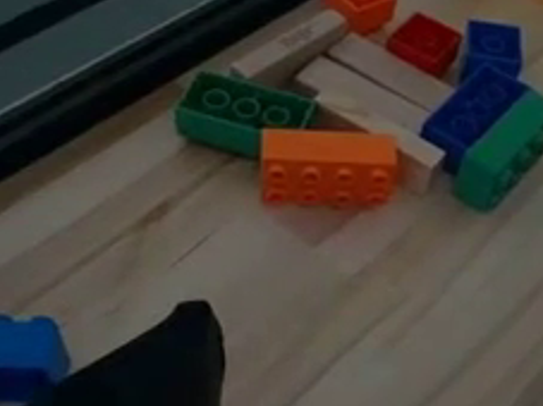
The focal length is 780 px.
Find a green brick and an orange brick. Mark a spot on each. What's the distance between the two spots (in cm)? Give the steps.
Green brick: pixel (228, 108), depth ≈ 39.4 cm
Orange brick: pixel (328, 168), depth ≈ 36.6 cm
Difference in the image plane ≈ 6.1 cm
Depth difference = 39.4 − 36.6 = 2.8 cm
Total distance = √(difference in the image plane² + depth difference²) = √(6.1² + 2.8²) = 6.7 cm
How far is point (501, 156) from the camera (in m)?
0.377
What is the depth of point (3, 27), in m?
1.669
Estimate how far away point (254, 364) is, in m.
0.330
